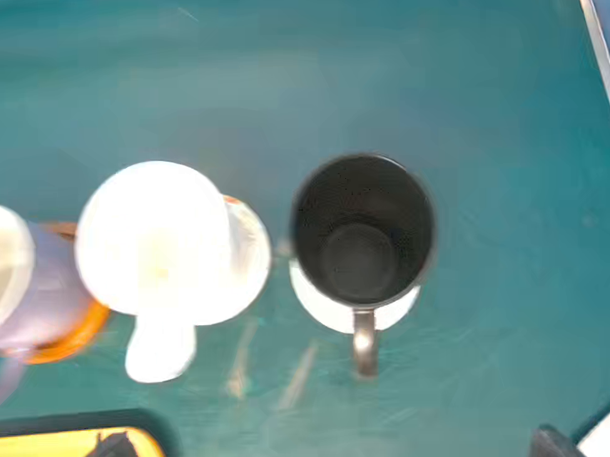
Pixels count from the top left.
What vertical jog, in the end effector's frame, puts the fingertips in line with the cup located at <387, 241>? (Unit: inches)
3.2 in down
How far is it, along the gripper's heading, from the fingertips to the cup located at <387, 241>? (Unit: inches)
About 9.0 in
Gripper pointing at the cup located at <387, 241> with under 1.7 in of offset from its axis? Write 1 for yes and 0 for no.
0
